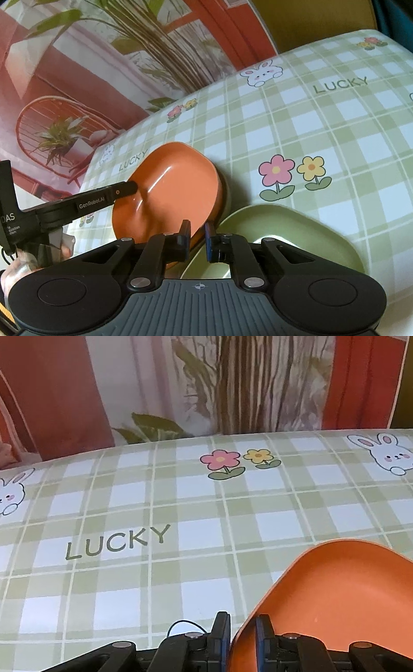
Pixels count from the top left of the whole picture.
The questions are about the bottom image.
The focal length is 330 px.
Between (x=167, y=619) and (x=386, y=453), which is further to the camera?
(x=386, y=453)

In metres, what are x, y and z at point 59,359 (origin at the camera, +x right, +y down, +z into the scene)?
(-0.173, -0.172, 0.331)

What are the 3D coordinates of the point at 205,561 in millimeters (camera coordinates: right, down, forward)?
(-1, 44, 251)

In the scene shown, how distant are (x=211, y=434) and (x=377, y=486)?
0.765ft

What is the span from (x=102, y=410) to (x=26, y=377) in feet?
0.37

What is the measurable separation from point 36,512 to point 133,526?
4.69 inches

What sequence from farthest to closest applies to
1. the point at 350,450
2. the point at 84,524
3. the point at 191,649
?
the point at 350,450 > the point at 84,524 > the point at 191,649

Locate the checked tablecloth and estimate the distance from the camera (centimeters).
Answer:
(115, 578), 24.5 centimeters

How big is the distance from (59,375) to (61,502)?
0.16 m

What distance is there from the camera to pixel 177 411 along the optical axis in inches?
16.47

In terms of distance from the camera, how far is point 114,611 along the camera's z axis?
8.82 inches

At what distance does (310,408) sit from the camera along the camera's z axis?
0.42 m

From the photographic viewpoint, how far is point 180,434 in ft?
1.46

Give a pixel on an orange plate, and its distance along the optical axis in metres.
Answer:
(370, 610), 0.181 metres

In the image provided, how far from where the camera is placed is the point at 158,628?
0.21m

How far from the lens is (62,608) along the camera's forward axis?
8.98 inches

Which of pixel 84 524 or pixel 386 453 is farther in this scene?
pixel 386 453

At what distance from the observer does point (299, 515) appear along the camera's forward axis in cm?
28.1

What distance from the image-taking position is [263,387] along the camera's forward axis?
1.310 feet
